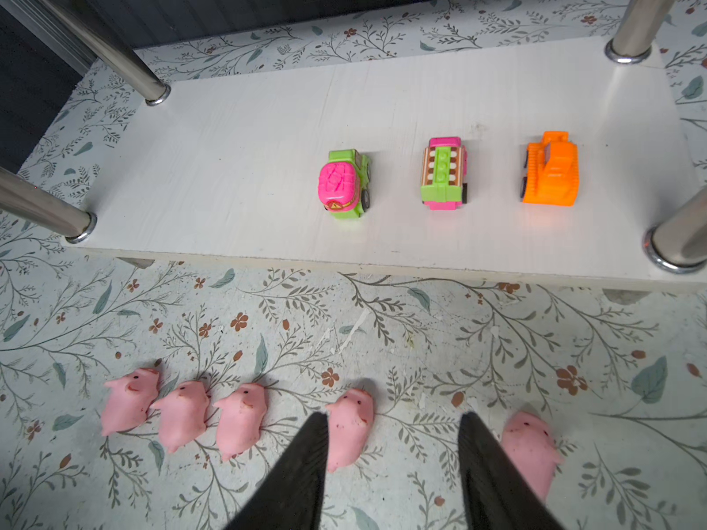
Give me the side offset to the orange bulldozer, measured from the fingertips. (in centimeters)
Probably 9.3 centimeters to the right.

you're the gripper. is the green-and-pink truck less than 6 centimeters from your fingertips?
nope

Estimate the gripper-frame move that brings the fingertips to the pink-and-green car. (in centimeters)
Head 2.8 centimeters to the left, 4.0 centimeters up and 12.7 centimeters forward.

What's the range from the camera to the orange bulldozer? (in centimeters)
17.1 centimeters from the camera.

